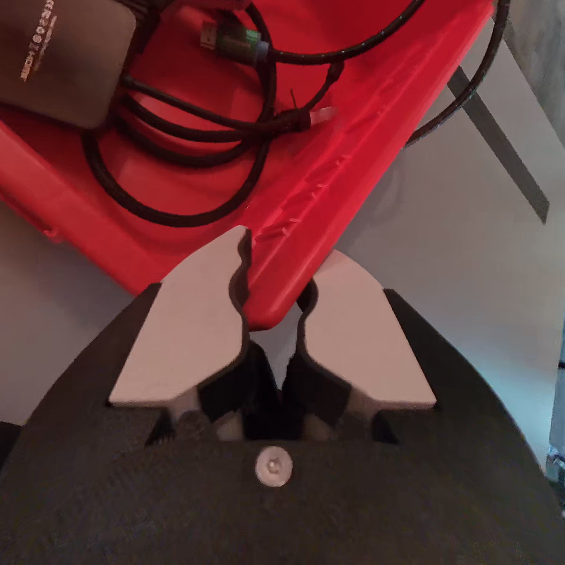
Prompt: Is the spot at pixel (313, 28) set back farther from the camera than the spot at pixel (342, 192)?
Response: yes

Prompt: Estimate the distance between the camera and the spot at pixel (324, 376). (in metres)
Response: 0.071 m

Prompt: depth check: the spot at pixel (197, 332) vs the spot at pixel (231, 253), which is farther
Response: the spot at pixel (231, 253)

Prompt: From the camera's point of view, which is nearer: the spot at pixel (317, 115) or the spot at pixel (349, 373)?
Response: the spot at pixel (349, 373)

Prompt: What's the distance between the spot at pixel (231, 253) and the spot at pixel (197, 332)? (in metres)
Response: 0.037 m

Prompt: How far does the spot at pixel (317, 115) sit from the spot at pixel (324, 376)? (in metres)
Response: 0.175 m

